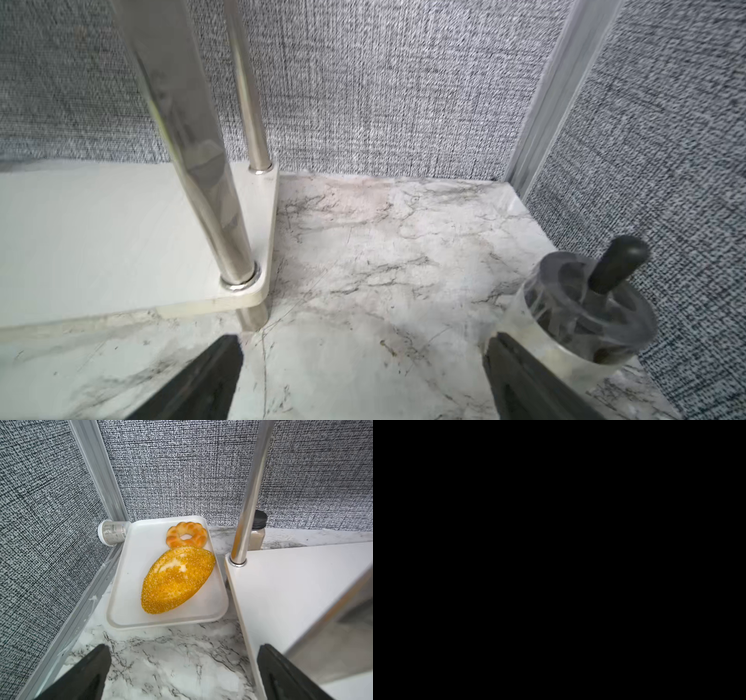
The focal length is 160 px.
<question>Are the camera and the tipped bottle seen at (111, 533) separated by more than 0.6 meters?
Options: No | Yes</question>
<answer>No</answer>
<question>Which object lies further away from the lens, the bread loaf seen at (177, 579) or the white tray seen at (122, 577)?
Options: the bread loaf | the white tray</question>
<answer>the white tray</answer>
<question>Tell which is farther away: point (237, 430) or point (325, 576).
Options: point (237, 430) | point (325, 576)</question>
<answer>point (237, 430)</answer>
